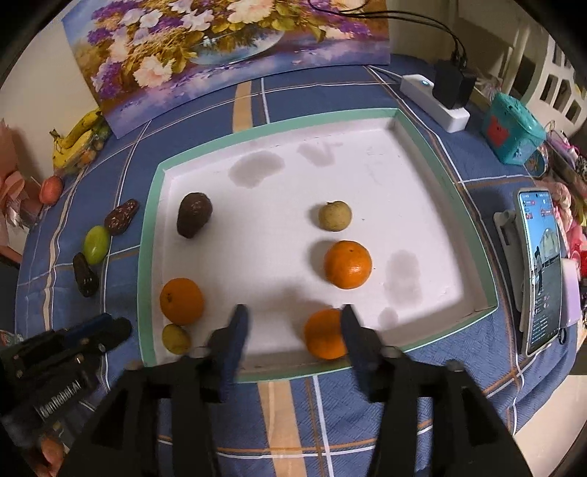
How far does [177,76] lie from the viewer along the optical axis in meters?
0.276

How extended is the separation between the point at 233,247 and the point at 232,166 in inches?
3.95

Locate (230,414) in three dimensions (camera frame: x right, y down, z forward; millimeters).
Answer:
(-51, 135, 146)

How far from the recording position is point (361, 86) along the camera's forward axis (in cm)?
27.1

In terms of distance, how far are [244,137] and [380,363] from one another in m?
0.239

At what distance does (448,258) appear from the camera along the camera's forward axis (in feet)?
0.541

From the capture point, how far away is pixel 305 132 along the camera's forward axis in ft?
0.738

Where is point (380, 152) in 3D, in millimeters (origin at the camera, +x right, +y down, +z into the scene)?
(96, -108, 214)

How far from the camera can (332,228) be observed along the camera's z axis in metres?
0.175

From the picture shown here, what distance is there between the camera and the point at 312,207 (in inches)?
7.89

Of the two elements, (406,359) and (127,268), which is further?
(127,268)

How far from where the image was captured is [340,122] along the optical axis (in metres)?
0.218

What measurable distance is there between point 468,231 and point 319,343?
0.510 ft

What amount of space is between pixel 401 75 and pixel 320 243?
374mm

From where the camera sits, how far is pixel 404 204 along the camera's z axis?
0.189m

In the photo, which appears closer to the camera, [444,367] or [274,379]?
[444,367]

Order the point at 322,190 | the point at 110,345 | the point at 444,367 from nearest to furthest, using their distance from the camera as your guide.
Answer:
the point at 444,367
the point at 110,345
the point at 322,190
